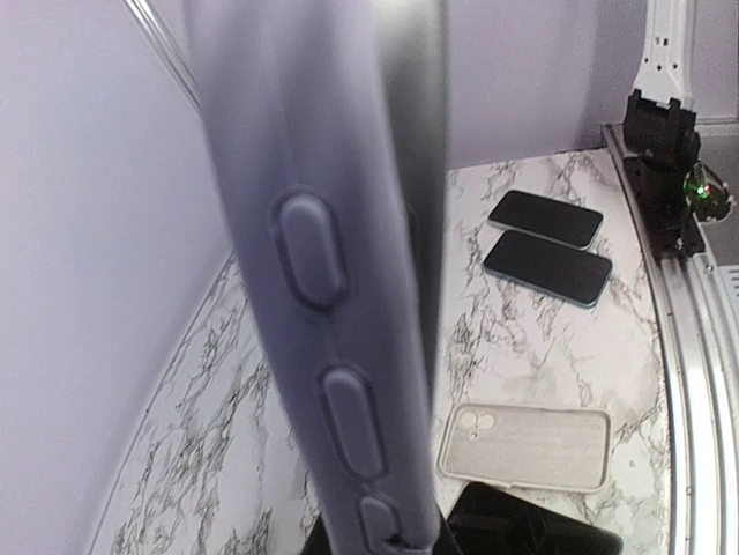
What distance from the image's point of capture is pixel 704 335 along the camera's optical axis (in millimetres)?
285

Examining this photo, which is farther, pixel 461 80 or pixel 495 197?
pixel 461 80

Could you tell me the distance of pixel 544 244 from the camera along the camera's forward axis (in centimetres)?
43.7

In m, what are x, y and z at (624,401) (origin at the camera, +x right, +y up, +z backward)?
(0.222, -0.104, -0.292)

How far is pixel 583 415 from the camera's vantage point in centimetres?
30.2

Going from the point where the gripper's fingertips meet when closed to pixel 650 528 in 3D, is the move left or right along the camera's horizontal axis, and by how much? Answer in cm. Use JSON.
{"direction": "right", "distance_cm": 21.5}

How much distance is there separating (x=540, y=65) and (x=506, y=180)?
206 millimetres

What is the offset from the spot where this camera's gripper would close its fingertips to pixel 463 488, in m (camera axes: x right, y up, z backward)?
(0.076, -0.126, -0.215)

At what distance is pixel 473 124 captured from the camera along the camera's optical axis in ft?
2.078

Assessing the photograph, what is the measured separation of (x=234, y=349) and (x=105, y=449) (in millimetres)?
295

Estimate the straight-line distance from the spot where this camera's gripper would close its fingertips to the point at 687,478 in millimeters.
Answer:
304

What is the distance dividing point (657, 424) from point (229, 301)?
0.644m

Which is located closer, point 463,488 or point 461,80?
point 463,488

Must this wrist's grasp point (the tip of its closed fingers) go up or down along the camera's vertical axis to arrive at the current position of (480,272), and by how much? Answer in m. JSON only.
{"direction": "up", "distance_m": 0.069}

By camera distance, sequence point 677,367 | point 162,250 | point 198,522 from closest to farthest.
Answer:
point 677,367 → point 198,522 → point 162,250

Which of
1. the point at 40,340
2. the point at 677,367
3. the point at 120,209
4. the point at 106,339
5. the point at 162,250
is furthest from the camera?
the point at 162,250

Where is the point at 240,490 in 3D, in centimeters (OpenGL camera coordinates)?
(-15.9, -23.9, -39.3)

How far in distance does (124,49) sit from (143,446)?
0.715 m

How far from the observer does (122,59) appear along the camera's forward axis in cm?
54.4

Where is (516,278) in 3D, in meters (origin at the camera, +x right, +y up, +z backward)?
(0.159, 0.008, -0.424)

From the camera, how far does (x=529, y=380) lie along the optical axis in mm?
349

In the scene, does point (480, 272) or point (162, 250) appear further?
point (162, 250)

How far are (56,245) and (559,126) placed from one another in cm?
85.1

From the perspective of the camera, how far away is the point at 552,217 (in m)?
0.459

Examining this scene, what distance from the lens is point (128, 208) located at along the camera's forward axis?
0.580 metres

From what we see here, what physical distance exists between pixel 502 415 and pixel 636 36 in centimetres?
58.7

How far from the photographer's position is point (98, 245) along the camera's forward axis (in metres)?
0.529
